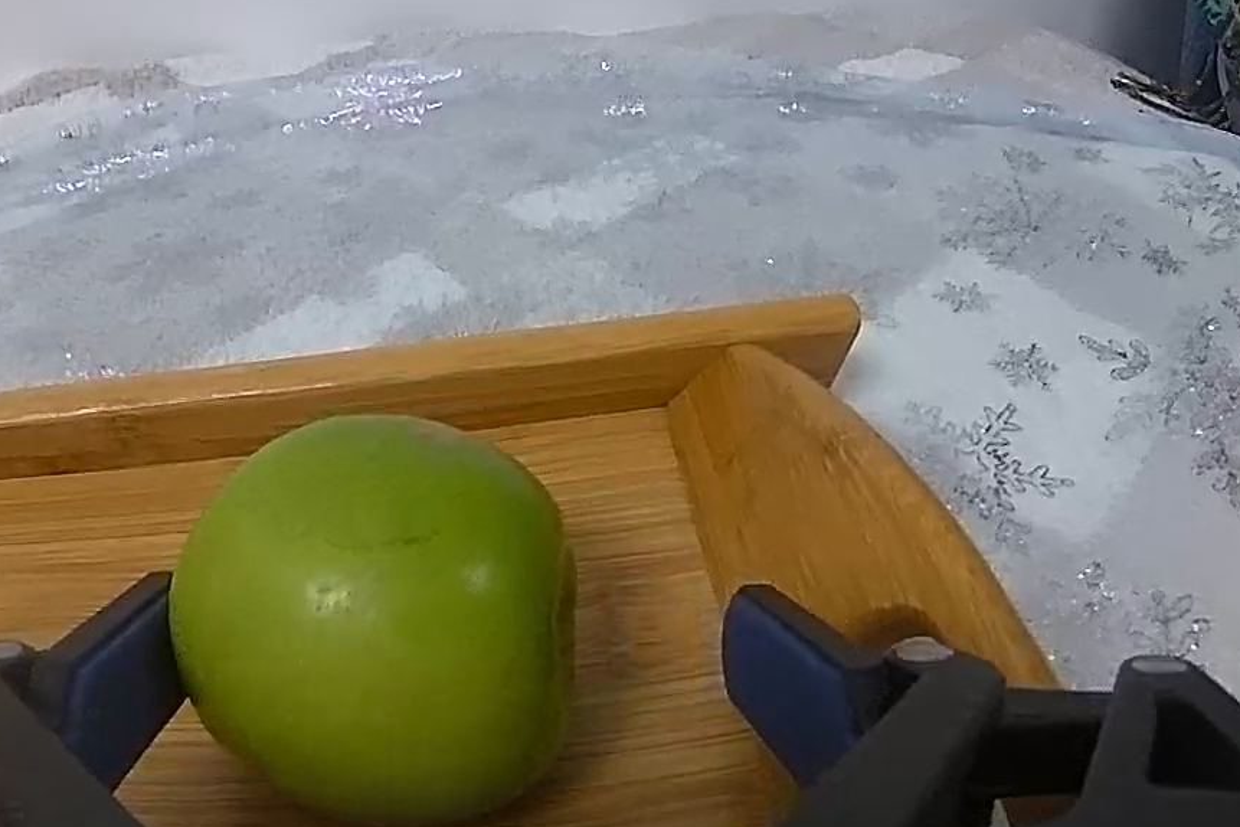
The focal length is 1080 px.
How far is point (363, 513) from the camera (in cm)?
11.5
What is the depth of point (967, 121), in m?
0.351
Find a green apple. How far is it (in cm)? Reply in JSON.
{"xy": [375, 620], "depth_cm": 10.9}
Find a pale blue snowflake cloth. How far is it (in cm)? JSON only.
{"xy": [1198, 425], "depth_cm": 20.9}
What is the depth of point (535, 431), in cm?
21.5
